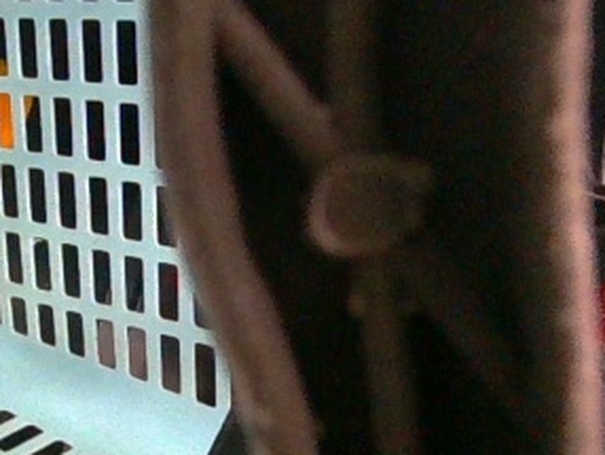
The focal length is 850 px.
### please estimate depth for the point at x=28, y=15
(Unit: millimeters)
287

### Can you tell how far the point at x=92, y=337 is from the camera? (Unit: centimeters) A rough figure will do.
31

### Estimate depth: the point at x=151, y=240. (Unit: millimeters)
293

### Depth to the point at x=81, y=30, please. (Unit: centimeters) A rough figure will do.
28

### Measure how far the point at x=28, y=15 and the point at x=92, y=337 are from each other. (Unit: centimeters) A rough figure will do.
12

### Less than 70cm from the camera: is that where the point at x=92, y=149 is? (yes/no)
Yes

